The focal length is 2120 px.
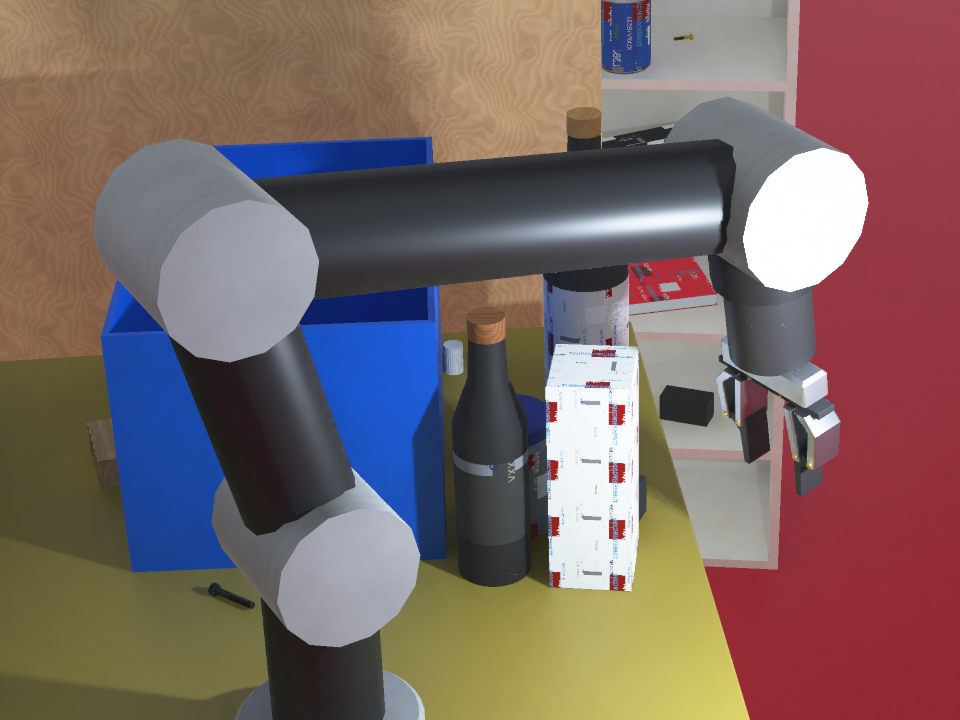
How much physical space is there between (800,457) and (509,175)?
0.363 m

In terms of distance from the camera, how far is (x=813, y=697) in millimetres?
3039

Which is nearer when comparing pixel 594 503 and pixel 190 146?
pixel 190 146

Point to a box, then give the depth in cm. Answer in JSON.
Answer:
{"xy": [592, 466], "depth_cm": 165.5}

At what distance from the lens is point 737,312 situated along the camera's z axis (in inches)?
60.27

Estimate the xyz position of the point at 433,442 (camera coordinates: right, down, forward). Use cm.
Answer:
(-3.7, 6.6, 170.4)

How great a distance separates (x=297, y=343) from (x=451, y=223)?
12.4 centimetres

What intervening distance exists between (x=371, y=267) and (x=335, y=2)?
0.998 metres

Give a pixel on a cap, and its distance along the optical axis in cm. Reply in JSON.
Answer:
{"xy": [453, 357], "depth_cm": 202.6}

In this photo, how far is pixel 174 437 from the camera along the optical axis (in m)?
1.695

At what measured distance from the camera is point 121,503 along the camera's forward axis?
1850mm

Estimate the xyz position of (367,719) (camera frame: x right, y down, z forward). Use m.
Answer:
(-0.079, 0.252, 1.491)

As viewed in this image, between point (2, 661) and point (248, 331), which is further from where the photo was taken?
point (2, 661)

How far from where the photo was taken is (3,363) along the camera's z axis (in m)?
2.087

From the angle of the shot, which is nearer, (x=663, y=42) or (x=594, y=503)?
(x=594, y=503)

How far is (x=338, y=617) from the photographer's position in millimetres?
1415

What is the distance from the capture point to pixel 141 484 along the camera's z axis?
1.715 metres

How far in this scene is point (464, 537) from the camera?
1.709 metres

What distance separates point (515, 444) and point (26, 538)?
44.5 centimetres
